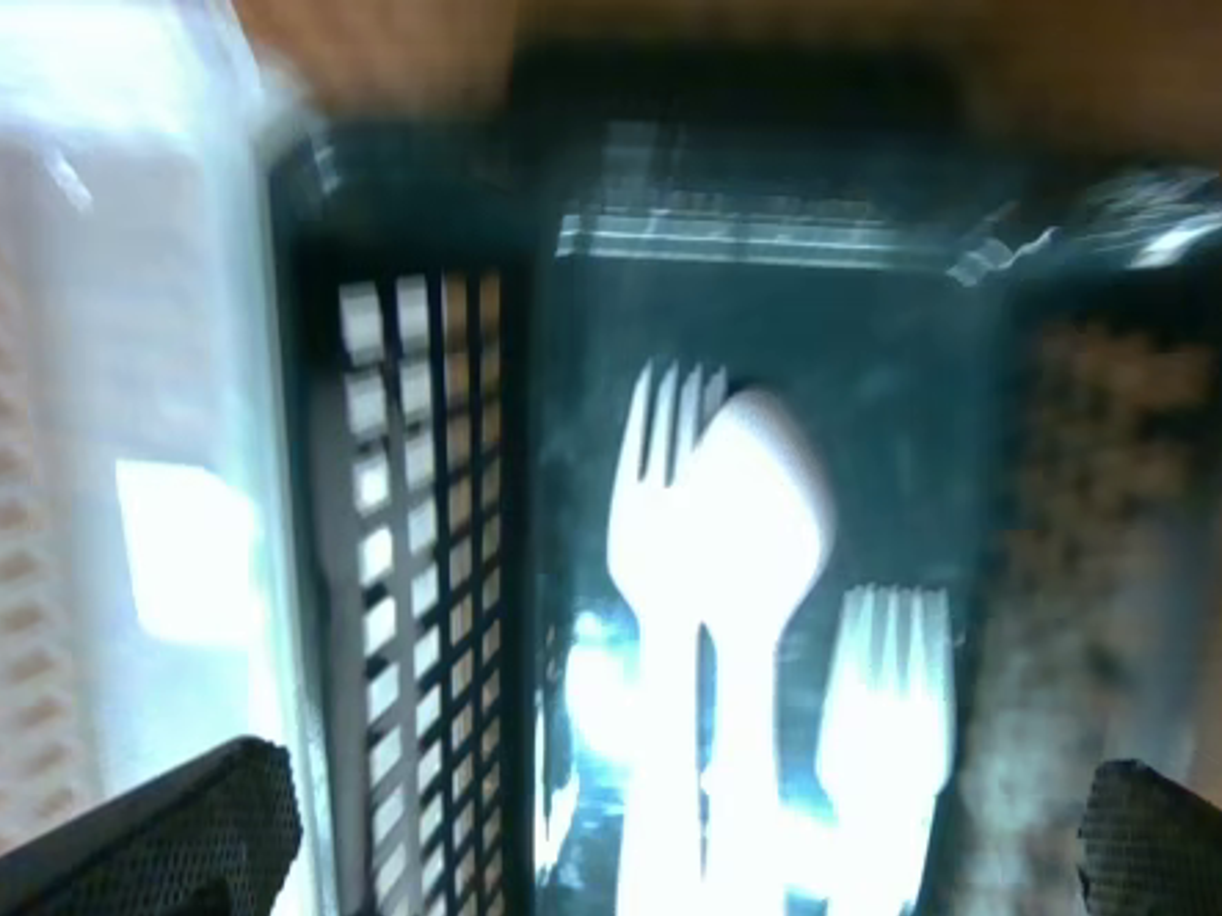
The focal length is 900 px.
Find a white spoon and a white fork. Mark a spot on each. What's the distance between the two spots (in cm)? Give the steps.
White spoon: pixel (759, 495), depth ≈ 19.8 cm
White fork: pixel (889, 693), depth ≈ 20.8 cm
Gap across the image ≈ 5.6 cm
Depth gap = 20.8 − 19.8 = 1.0 cm
Distance = √(gap across the image² + depth gap²) = √(5.6² + 1.0²) = 5.7 cm
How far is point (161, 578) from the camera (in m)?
0.235
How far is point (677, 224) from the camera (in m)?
0.191
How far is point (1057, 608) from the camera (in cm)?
20.6
